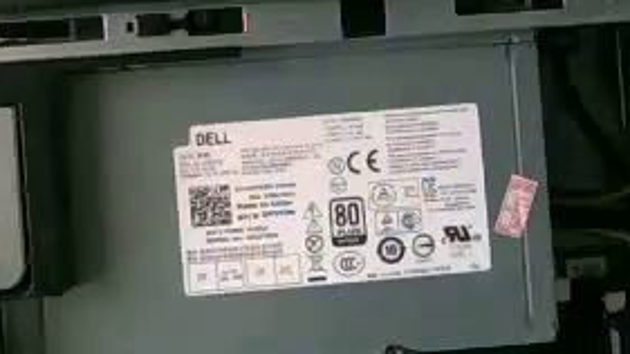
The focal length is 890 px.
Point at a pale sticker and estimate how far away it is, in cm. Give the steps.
Location: (341, 196)
Opposite edges: (180, 211), (484, 188)
Size in pixels = √((484 − 180)² + (211 − 188)²) = 305 px
Physical size ≈ 7.7 cm
Depth = focal length × physical size ÷ size in pixels = 890 × 7.7 ÷ 305 = 22.5 cm
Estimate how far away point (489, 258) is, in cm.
22.5
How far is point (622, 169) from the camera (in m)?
0.378
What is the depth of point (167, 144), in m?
0.223
